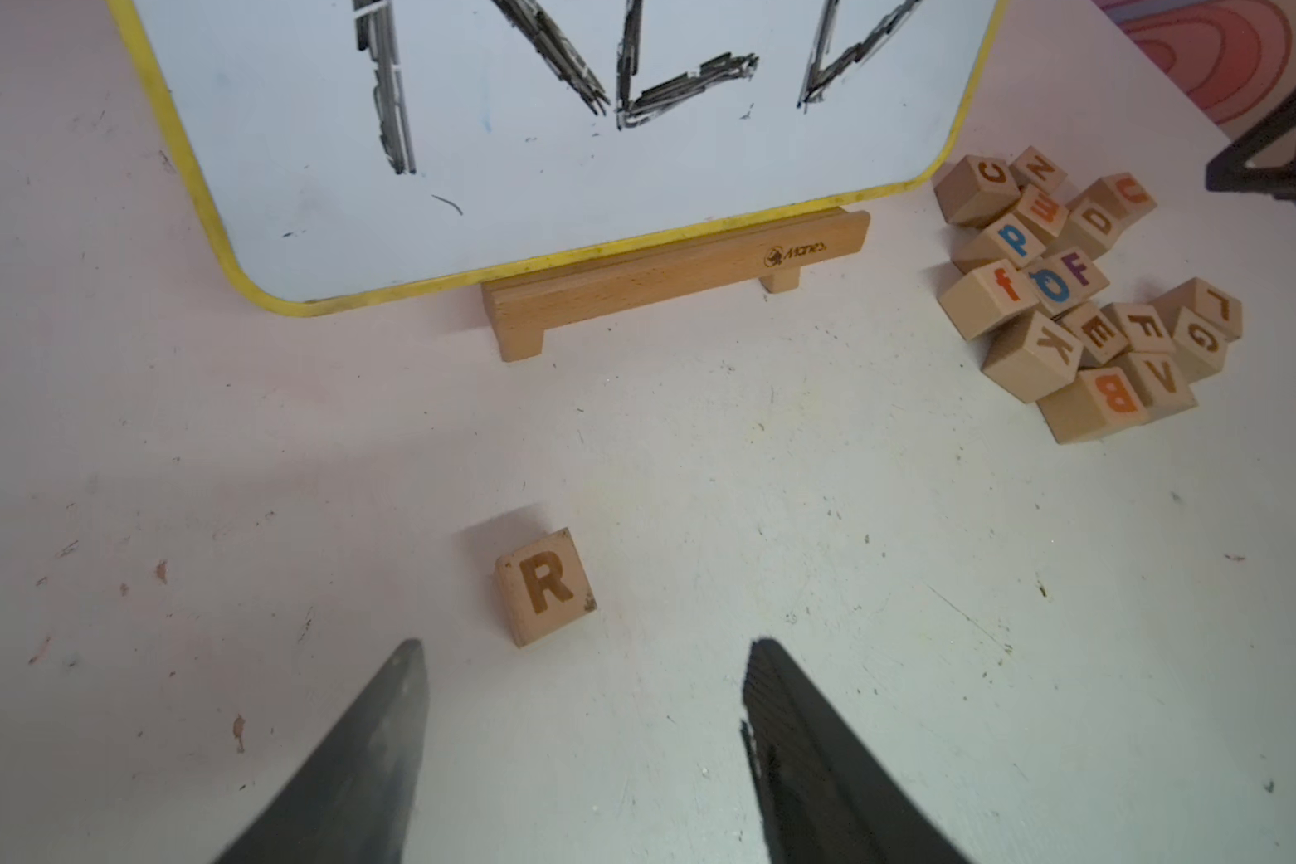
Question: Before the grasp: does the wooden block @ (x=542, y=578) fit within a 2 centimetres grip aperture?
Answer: No

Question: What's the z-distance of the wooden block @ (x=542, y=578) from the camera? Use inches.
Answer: 8 inches

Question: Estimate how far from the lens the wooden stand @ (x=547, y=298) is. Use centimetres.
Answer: 22 centimetres

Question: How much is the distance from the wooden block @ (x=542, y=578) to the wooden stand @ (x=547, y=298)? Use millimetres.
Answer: 99 millimetres

